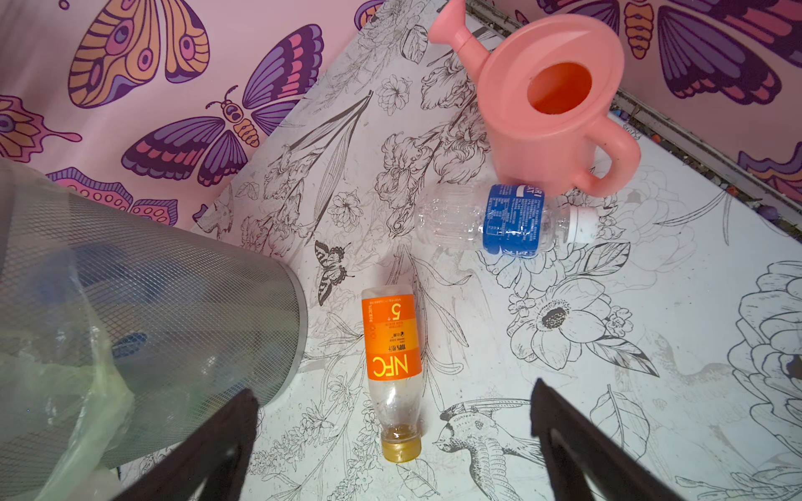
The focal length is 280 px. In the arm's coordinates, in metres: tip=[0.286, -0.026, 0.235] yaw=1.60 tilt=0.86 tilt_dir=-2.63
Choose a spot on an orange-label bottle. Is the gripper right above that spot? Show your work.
Orange-label bottle: at (388, 314)
Spot straight below the gripper: (500, 357)
Gap right in the picture ≈ -0.095 m
Gap up in the picture ≈ 0.039 m
Picture right, in the arm's axes = (cos(yaw), sin(yaw)) = (cos(1.60), sin(1.60)) = (-0.029, 1.000)
Picture up, in the arm's axes = (-sin(yaw), cos(yaw)) = (-1.000, -0.029)
Move = gap right · picture right + gap up · picture up = -0.095 · (-0.029, 1.000) + 0.039 · (-1.000, -0.029) = (-0.036, -0.096) m
New position = tip + move = (0.286, -0.026) + (-0.036, -0.096) = (0.250, -0.122) m
Length of the move = √((-0.036)² + (-0.096)²) = 0.103 m
Lined up (within 0.02 m)? 0.103 ≥ 0.02, so no
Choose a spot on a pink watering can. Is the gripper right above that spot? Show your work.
Pink watering can: at (547, 80)
Spot straight below the gripper: (500, 357)
Gap right in the picture ≈ 0.068 m
Gap up in the picture ≈ 0.194 m
Picture right, in the arm's axes = (cos(yaw), sin(yaw)) = (cos(1.60), sin(1.60)) = (-0.029, 1.000)
Picture up, in the arm's axes = (-sin(yaw), cos(yaw)) = (-1.000, -0.029)
Move = gap right · picture right + gap up · picture up = 0.068 · (-0.029, 1.000) + 0.194 · (-1.000, -0.029) = (-0.196, 0.062) m
New position = tip + move = (0.286, -0.026) + (-0.196, 0.062) = (0.090, 0.036) m
Length of the move = √((-0.196)² + 0.062²) = 0.206 m
Lined up (within 0.02 m)? 0.206 ≥ 0.02, so no
